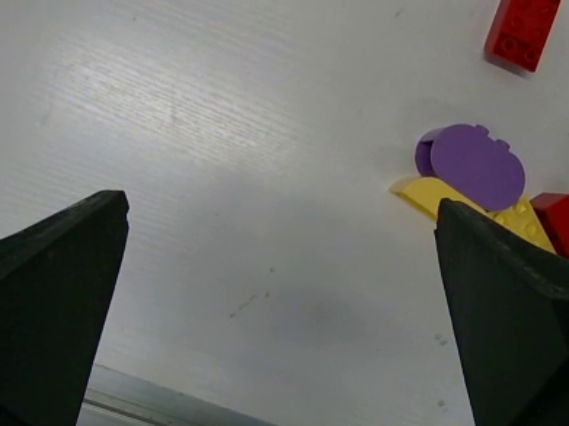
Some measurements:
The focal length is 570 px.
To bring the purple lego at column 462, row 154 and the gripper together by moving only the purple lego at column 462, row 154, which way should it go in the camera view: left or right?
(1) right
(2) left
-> 2
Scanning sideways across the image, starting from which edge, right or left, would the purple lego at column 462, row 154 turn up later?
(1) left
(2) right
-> 1
